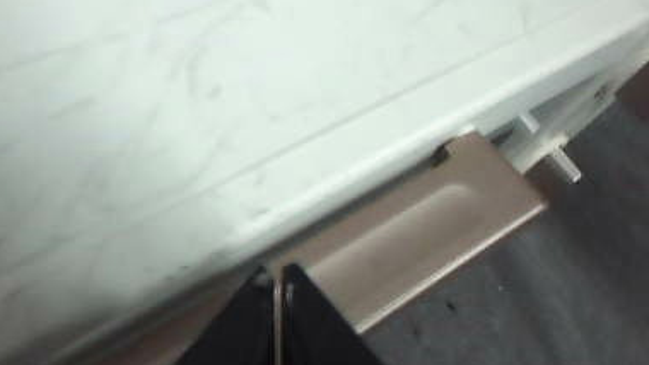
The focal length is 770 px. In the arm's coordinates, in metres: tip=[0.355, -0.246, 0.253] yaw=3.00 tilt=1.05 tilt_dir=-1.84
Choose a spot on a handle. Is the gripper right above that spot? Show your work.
Handle: pixel (438, 222)
Where the gripper would land: (260, 302)
Offset right in the image ≈ 0.044 m
Offset up in the image ≈ 0.030 m
Image right, in the arm's axes = (cos(yaw), sin(yaw)) = (cos(3.00), sin(3.00)) = (-0.990, 0.141)
Image up, in the arm's axes = (-sin(yaw), cos(yaw)) = (-0.141, -0.990)
Move = offset right × image right + offset up × image up = 0.044 × (-0.990, 0.141) + 0.030 × (-0.141, -0.990) = (-0.048, -0.023) m
Target = tip + move = (0.355, -0.246) + (-0.048, -0.023) = (0.307, -0.269) m
Distance to move = √((-0.048)² + (-0.023)²) = 0.053 m
Lined up (within 0.02 m)? 0.053 ≥ 0.02, so no
